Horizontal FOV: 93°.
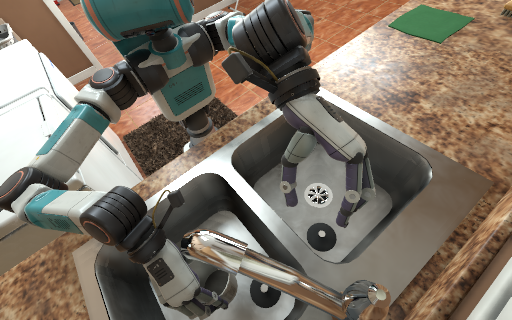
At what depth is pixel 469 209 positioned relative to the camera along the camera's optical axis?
490 mm

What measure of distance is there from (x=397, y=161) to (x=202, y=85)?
673 millimetres

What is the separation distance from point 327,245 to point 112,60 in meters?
3.438

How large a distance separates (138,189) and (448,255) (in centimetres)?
71.6

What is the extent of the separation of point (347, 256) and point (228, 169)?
0.384 metres

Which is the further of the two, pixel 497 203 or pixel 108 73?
pixel 108 73

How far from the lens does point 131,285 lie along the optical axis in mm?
616

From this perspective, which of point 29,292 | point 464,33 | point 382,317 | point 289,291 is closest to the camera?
point 382,317

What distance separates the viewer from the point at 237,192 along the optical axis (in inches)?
23.53

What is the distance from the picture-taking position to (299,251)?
495 mm

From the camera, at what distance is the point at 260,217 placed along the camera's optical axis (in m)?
0.551

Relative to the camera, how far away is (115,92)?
2.221ft

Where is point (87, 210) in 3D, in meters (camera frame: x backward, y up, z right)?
(-0.354, -0.074, -0.247)

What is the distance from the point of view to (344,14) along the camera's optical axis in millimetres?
2789

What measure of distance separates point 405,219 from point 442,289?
157 millimetres

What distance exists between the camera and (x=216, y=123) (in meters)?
2.073

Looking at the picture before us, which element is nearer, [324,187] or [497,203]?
[497,203]

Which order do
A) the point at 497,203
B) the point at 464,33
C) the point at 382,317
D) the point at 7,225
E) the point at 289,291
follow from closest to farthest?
the point at 382,317, the point at 289,291, the point at 497,203, the point at 7,225, the point at 464,33

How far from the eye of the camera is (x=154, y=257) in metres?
0.394

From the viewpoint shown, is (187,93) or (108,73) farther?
(187,93)

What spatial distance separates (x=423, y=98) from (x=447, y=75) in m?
0.129

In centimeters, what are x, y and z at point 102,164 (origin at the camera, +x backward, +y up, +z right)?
(-108.7, -2.0, -69.0)

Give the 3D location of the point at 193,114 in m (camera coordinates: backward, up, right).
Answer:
(-1.008, 0.189, -0.260)
